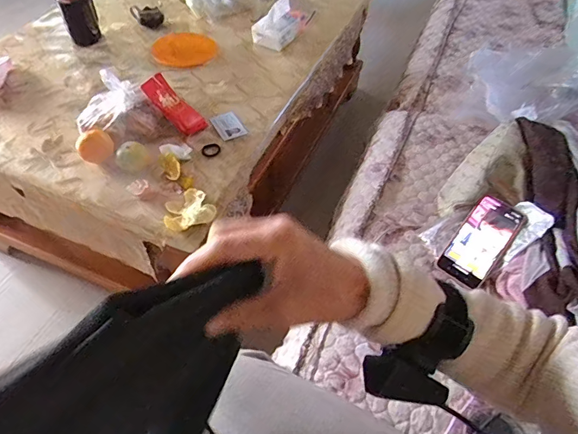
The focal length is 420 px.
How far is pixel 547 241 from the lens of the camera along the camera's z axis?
66.2 centimetres

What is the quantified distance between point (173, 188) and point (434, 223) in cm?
47.7

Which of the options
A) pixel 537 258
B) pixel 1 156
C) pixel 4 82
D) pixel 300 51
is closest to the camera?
pixel 537 258

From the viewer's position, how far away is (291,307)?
27.9cm

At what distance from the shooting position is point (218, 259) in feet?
0.87

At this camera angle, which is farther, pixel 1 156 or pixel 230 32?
pixel 230 32

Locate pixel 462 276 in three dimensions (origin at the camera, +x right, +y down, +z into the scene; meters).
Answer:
(0.287, 0.098, 0.691)

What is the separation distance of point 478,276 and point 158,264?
1.875ft

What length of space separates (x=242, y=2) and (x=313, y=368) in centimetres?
109.4

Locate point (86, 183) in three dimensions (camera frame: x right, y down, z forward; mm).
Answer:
(-373, -62, 766)

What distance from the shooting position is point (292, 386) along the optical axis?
21.36 inches

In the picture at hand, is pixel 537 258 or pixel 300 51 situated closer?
pixel 537 258

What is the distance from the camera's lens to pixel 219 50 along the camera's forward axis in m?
1.09

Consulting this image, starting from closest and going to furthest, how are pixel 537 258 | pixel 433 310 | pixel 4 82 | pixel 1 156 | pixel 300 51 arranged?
pixel 433 310, pixel 537 258, pixel 1 156, pixel 4 82, pixel 300 51

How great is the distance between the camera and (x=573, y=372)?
28.8cm

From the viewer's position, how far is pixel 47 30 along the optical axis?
1126 mm

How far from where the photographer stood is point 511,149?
768 mm

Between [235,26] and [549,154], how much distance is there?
881 millimetres

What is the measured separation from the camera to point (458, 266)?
69.9 cm

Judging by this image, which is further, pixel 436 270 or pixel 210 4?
pixel 210 4

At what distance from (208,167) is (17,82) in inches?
21.35

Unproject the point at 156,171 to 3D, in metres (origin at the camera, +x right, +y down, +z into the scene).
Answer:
(-0.247, -0.085, 0.774)

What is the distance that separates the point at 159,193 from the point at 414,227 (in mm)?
467
